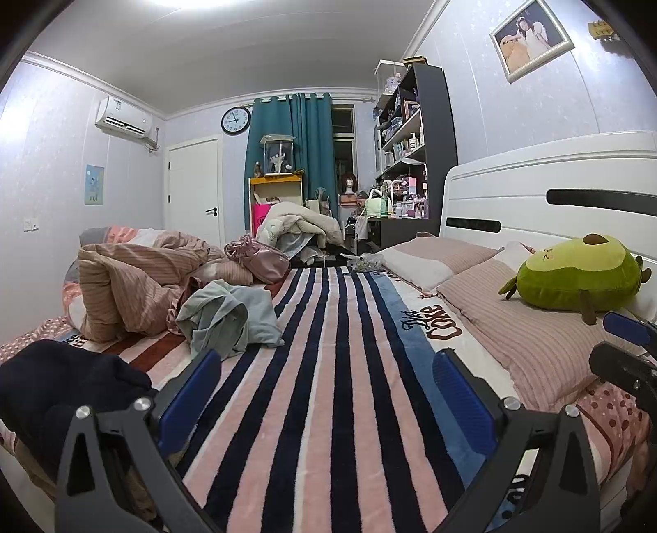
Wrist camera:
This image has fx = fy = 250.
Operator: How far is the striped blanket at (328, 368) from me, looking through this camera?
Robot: Roughly 481 millimeters from the viewpoint.
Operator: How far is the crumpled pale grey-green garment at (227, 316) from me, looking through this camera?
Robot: Roughly 528 millimeters from the viewpoint.
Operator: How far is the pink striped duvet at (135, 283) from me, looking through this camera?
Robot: Roughly 518 millimeters from the viewpoint.
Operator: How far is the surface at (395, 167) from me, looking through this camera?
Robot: Roughly 2227 millimeters from the viewpoint.
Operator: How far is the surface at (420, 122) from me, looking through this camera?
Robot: Roughly 1490 millimeters from the viewpoint.
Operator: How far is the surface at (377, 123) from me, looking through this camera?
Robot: Roughly 2550 millimeters from the viewpoint.
